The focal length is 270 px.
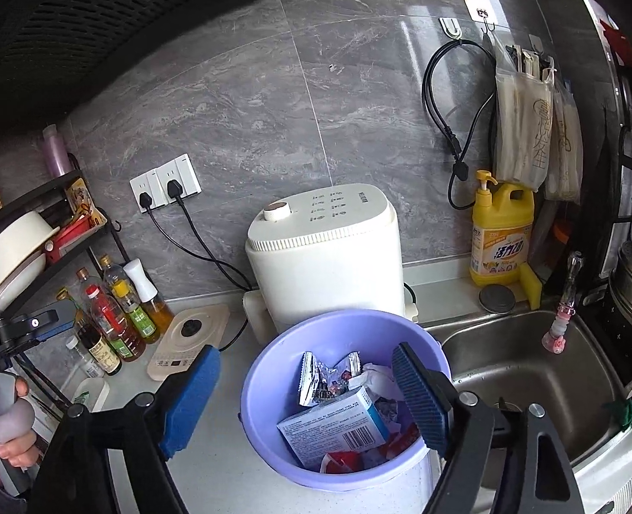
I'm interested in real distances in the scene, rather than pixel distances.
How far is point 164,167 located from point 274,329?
0.407 meters

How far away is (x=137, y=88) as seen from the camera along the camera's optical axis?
38.8cm

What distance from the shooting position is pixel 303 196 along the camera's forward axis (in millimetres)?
433

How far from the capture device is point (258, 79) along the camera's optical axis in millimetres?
396

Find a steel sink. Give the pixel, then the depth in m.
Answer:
(521, 367), 0.434 m

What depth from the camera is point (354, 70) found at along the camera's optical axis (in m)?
0.382

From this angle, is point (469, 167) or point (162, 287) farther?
point (162, 287)

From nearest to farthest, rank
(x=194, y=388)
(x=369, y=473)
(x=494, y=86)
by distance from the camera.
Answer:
(x=194, y=388)
(x=369, y=473)
(x=494, y=86)

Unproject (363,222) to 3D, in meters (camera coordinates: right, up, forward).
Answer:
(0.051, 0.038, 0.284)

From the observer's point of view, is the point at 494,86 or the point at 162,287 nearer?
the point at 494,86

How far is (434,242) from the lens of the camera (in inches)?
20.88

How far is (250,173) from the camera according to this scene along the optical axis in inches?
19.18

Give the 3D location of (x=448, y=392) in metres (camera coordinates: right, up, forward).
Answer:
(0.045, -0.044, 0.073)

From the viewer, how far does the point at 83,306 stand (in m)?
0.517

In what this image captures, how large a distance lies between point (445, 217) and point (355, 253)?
0.318 meters

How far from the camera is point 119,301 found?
52.5 centimetres

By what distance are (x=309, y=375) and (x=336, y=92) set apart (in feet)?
1.460

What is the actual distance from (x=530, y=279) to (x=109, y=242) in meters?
1.007
